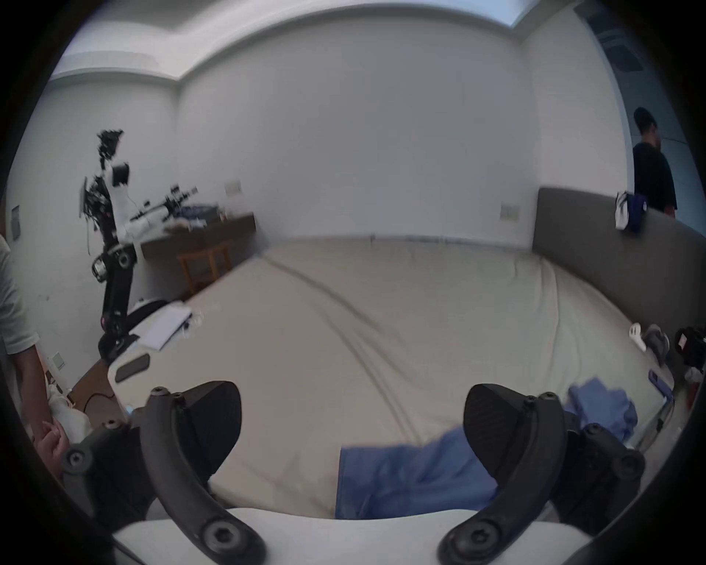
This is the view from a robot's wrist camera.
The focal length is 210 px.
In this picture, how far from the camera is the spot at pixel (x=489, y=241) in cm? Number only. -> 135
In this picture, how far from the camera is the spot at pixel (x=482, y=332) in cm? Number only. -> 50
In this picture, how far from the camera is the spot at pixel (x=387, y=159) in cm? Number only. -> 124
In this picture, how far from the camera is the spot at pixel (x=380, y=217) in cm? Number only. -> 142
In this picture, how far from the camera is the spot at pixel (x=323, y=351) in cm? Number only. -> 48
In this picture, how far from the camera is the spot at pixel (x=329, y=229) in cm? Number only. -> 152
